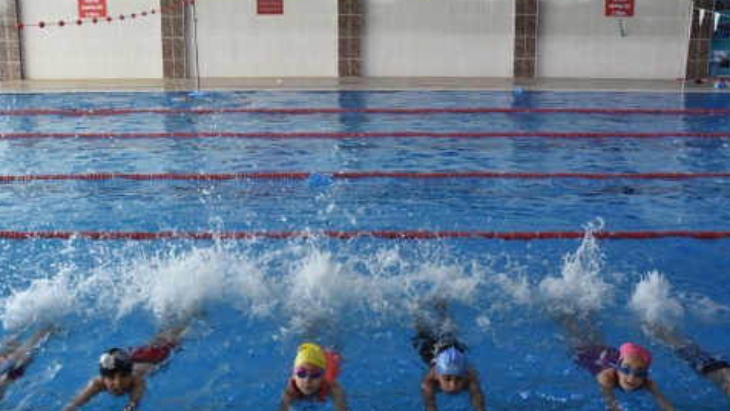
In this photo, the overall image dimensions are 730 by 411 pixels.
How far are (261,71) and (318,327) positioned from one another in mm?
12602

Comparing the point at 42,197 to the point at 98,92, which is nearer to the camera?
the point at 42,197

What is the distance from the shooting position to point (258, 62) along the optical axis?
1672 centimetres

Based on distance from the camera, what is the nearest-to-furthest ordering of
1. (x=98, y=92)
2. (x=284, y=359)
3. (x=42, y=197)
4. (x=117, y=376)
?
(x=117, y=376), (x=284, y=359), (x=42, y=197), (x=98, y=92)

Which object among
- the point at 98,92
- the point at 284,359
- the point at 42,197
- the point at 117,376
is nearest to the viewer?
the point at 117,376

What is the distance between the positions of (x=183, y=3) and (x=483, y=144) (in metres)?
8.44

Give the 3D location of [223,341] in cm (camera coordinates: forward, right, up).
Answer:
(459, -76, -73)

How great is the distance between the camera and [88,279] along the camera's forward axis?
5.34 m

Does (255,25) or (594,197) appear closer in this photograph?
(594,197)

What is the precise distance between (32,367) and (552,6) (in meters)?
14.1

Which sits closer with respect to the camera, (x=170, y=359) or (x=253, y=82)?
(x=170, y=359)

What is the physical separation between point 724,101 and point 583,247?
8591 millimetres

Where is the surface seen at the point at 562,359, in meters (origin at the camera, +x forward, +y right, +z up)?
(4.32, 0.99, -0.78)

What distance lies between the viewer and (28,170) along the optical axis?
849 cm

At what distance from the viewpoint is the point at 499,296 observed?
5.10 meters

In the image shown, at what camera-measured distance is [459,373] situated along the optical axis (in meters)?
3.67

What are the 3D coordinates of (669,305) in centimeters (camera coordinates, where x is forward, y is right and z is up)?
(493, 175, -58)

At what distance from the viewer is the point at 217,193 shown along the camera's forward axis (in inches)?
302

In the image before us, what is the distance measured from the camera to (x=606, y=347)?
4376 mm

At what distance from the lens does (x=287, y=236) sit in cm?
623

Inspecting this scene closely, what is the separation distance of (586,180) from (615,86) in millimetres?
7373

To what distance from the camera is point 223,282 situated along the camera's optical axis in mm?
5137

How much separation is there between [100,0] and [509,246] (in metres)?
12.6
